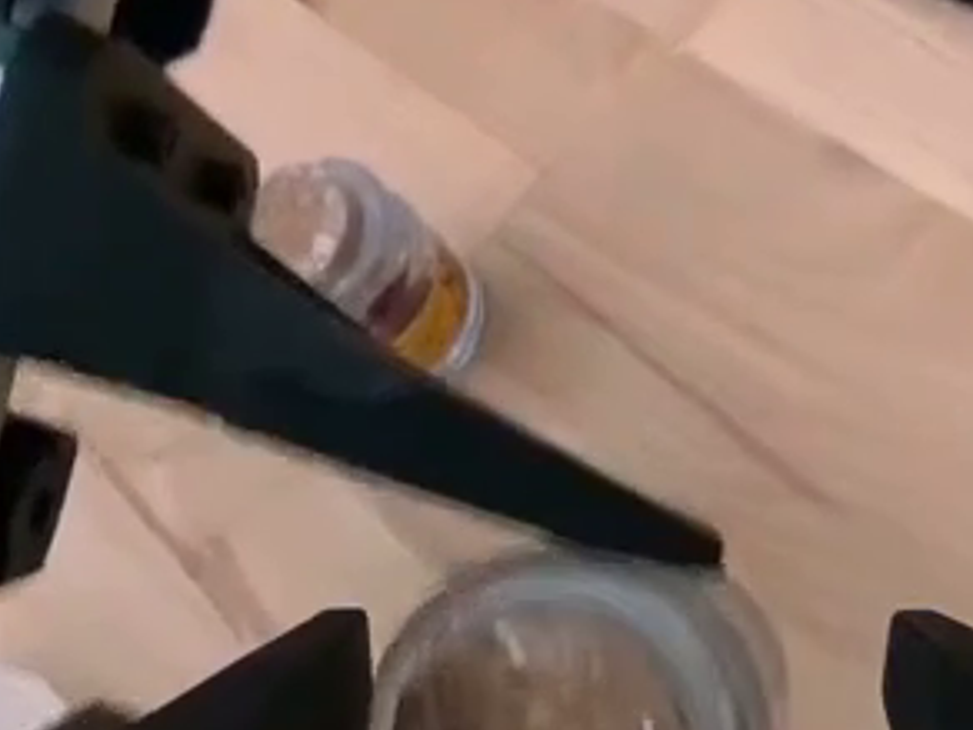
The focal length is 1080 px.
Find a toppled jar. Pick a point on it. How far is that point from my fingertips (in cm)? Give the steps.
Where the fingertips would meet: pixel (635, 669), depth ≈ 11.0 cm
Toppled jar: pixel (338, 225), depth ≈ 22.8 cm
Ahead = object depth − fingertip depth = 22.8 − 11.0 = 11.8 cm
Right of the fingertips ≈ -5.2 cm
Down from the fingertips ≈ -7.3 cm
Total distance = √(ahead² + right² + down²) = √(11.8² + (-5.2)² + (-7.3)²) = 14.8 cm
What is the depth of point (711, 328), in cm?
25.4
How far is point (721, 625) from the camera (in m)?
0.10
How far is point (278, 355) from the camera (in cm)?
10.2
